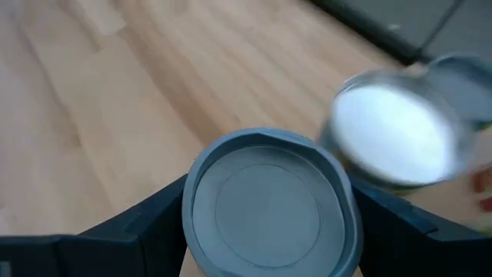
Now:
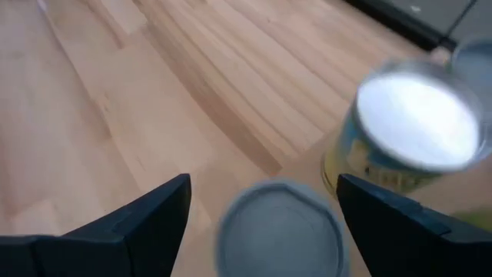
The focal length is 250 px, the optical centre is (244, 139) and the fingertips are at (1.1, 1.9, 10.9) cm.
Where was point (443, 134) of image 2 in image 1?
[417, 147]
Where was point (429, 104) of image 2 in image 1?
[404, 116]
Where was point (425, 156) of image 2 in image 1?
[397, 170]
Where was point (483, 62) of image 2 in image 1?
[454, 77]
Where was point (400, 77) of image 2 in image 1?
[376, 89]
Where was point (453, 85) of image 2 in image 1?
[428, 97]
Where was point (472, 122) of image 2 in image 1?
[446, 135]
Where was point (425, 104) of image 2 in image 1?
[400, 116]
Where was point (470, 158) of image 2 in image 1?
[441, 172]
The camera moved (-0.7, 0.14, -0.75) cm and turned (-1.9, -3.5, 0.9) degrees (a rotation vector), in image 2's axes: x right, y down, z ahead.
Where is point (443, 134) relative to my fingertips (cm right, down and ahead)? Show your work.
Match in image 1: (417, 147)
Lens distortion: small
Without the rotation = (417, 147) rotated by (1.9, 3.5, -0.9) degrees = (441, 136)
Disparity in x = 441 - 443 = -2 px, too small to triangulate
Depth by eye: about 12.1 cm
Right of the camera: about 9.8 cm
Down from the camera: about -0.3 cm
From the fingertips = (right, down, depth) - fingertips = (9.8, -0.3, 12.1) - (1.1, 1.9, 10.9) = (8.7, -2.2, 1.2) cm
Would closing now pinch that exact spot? no
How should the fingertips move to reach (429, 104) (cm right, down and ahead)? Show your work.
Match in image 1: (404, 116)
Lens distortion: small
Without the rotation = (404, 116) rotated by (1.9, 3.5, -0.9) degrees = (427, 104)
Disparity in x = 427 - 429 = -2 px, too small to triangulate
Depth by eye: about 12.9 cm
Right of the camera: about 9.7 cm
Down from the camera: about -1.9 cm
From the fingertips = (right, down, depth) - fingertips = (9.7, -1.9, 12.9) - (1.1, 1.9, 10.9) = (8.6, -3.8, 2.0) cm
Would closing now pinch that exact spot? no
